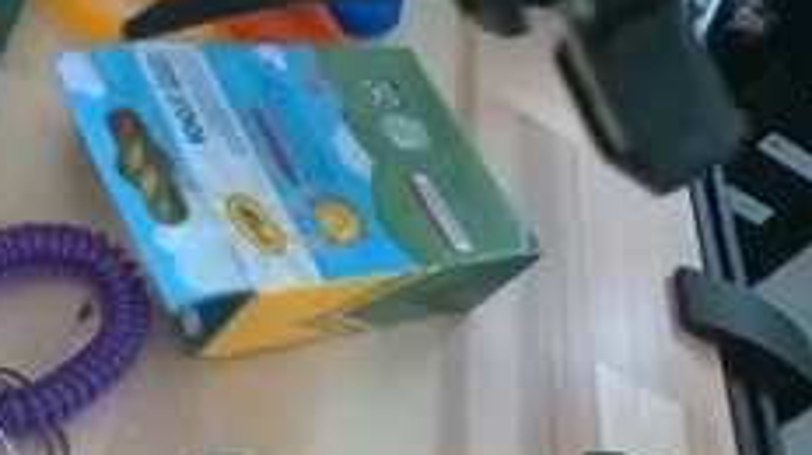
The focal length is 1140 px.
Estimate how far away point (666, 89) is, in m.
0.206
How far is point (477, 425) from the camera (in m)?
0.287
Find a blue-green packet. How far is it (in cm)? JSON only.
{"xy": [299, 187], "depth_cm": 26.1}
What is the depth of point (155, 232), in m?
0.234
